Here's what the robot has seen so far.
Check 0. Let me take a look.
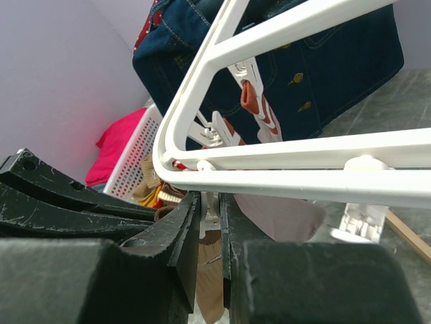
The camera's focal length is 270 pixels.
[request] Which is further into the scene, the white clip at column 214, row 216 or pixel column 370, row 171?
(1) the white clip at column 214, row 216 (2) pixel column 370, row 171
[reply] (1) the white clip at column 214, row 216
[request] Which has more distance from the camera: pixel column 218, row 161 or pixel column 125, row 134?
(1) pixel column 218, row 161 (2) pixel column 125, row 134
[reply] (2) pixel column 125, row 134
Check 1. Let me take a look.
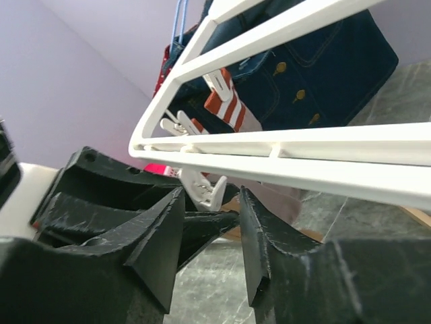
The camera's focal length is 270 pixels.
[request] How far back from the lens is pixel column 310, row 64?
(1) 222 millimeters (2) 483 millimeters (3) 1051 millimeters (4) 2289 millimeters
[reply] (2) 483 millimeters
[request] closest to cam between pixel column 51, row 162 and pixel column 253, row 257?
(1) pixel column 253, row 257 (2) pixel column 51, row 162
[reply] (1) pixel column 253, row 257
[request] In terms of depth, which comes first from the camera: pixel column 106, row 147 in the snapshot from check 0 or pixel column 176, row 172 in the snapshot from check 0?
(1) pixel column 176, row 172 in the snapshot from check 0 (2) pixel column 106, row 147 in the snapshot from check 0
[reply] (1) pixel column 176, row 172 in the snapshot from check 0
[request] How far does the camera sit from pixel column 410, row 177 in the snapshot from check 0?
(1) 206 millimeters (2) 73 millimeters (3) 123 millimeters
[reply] (2) 73 millimeters
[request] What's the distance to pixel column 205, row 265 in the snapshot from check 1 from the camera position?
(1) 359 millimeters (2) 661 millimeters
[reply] (2) 661 millimeters
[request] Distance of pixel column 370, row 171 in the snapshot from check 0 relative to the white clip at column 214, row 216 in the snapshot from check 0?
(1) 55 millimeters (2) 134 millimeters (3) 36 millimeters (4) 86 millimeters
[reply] (4) 86 millimeters
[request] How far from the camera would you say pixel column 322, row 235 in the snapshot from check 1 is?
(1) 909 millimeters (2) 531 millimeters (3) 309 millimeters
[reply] (2) 531 millimeters
